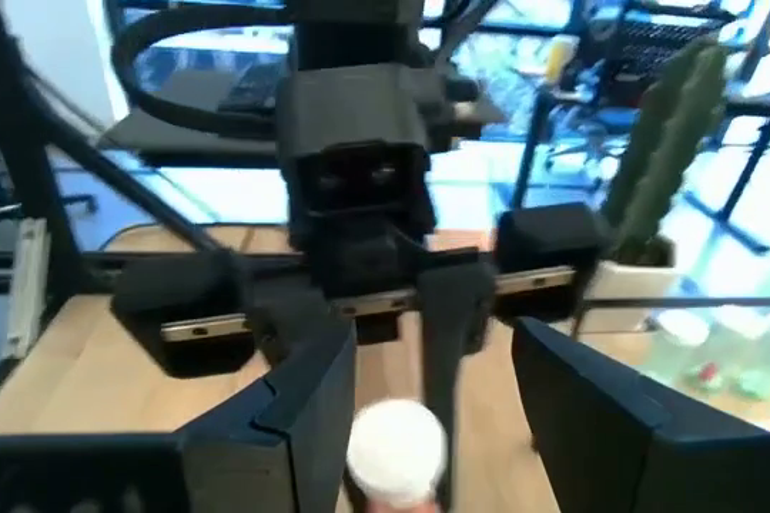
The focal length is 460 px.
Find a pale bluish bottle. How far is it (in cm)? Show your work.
Location: (682, 329)
Edge pixels: (653, 336), (692, 356)
Apparent size = sqrt((692 - 653)^2 + (356 - 336)^2) = 44 px
True size: about 2.7 cm
Depth = focal length * true size / apparent size = 460 * 2.7 / 44 = 28.2 cm
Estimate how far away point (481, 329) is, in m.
0.184
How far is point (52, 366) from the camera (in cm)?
47.5
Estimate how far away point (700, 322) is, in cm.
29.5
